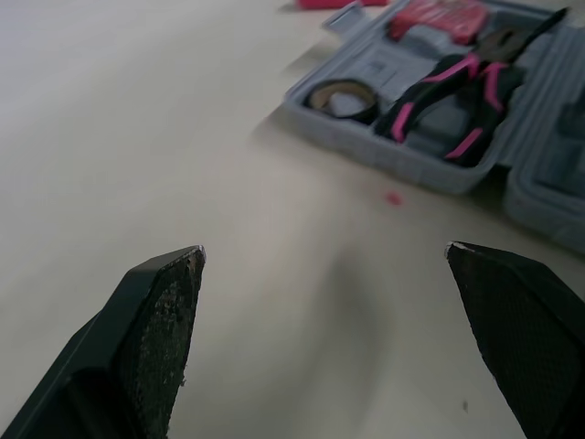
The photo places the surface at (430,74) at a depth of 21.7 cm.
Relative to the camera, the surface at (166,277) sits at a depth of 7.4 cm.
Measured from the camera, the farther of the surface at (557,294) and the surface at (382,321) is the surface at (382,321).
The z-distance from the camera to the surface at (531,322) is 6.8 cm.
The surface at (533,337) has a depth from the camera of 6.7 cm.
